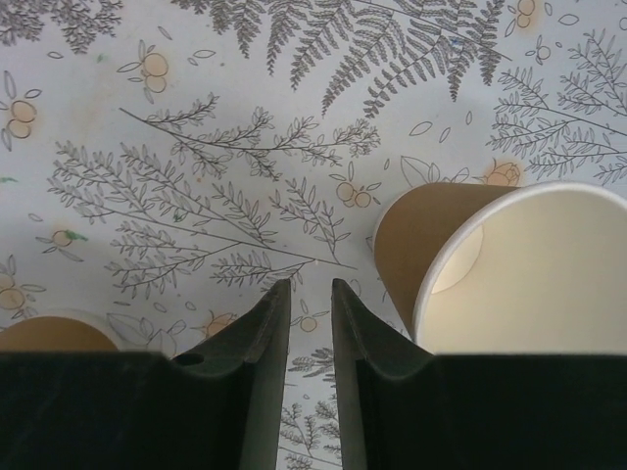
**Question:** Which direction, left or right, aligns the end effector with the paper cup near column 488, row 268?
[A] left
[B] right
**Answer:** [B]

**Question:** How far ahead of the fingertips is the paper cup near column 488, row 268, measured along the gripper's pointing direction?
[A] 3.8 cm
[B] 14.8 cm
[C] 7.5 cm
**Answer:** [A]

